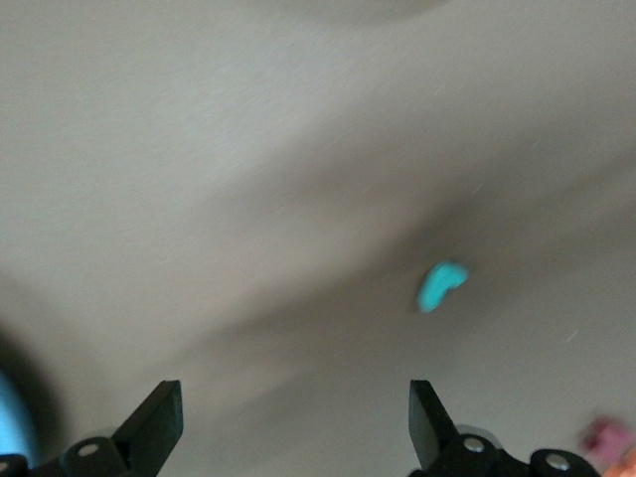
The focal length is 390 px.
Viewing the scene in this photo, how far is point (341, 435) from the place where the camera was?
0.782ft

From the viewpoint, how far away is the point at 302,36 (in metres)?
0.18

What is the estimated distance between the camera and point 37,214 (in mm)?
200

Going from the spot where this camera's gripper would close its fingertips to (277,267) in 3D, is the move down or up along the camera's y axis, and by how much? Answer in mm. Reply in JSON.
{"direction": "up", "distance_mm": 49}

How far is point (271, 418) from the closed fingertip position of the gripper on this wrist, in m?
0.09

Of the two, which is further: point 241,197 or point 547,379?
point 547,379

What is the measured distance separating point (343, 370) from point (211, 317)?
0.08 meters

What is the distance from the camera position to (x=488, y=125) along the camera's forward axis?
192 millimetres

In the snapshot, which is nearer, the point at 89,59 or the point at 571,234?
the point at 89,59

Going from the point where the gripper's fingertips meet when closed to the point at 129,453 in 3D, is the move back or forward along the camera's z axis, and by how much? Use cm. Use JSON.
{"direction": "back", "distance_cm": 5.3}

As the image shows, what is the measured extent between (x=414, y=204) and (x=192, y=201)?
0.12 metres

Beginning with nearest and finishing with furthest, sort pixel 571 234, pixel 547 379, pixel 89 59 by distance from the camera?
pixel 89 59 < pixel 571 234 < pixel 547 379

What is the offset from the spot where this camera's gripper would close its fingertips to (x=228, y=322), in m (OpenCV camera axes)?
(-0.042, -0.017, 0.053)

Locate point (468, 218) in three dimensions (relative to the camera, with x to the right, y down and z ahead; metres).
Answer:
(0.078, -0.013, 0.204)

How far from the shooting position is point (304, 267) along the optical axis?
210 millimetres

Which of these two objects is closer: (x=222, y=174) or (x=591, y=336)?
(x=222, y=174)

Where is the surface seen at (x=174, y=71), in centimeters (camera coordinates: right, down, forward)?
(-7.0, -8.3, 18.4)

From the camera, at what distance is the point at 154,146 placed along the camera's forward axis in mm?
192

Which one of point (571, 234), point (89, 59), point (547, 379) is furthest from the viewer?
point (547, 379)

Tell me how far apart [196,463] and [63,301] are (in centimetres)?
12.9

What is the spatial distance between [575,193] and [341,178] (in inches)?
4.90

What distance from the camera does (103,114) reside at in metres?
0.19

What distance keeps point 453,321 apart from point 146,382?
183 mm

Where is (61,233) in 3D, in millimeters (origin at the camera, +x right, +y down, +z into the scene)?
(-138, -5, 203)

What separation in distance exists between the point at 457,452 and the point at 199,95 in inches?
7.11

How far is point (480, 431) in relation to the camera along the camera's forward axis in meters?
0.24

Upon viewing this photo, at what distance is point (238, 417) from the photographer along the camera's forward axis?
234 millimetres
